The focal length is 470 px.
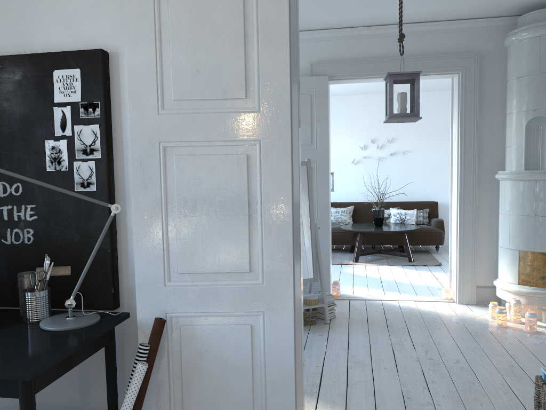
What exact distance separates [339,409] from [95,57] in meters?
2.24

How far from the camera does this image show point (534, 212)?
414 cm

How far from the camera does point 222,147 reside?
1953 mm

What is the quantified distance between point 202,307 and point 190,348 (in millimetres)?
185

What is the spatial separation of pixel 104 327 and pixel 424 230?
6753 mm

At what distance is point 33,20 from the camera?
217 cm

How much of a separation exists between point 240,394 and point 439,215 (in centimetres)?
741

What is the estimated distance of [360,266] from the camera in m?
6.94

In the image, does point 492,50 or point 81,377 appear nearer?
point 81,377

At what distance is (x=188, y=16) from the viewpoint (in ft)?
6.25

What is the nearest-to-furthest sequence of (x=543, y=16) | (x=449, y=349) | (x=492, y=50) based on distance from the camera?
1. (x=449, y=349)
2. (x=543, y=16)
3. (x=492, y=50)

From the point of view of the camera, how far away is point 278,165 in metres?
1.95

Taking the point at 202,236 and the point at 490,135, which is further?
the point at 490,135

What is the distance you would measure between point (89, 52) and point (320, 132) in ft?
10.1

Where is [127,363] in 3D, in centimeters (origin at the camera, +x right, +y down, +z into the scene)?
(-68, 71, 223)

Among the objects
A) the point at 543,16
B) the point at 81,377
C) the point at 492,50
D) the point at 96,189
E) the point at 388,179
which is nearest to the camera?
the point at 96,189

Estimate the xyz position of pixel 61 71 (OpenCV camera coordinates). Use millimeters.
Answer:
(-944, -634, 2106)

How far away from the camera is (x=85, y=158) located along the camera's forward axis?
2.12m

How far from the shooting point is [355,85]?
7.82 m

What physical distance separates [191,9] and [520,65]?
11.4 feet

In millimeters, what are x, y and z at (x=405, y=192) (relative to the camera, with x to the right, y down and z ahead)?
(2450, -392, 8741)

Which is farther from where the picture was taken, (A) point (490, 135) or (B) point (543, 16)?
(A) point (490, 135)

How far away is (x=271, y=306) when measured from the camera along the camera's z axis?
6.55 feet
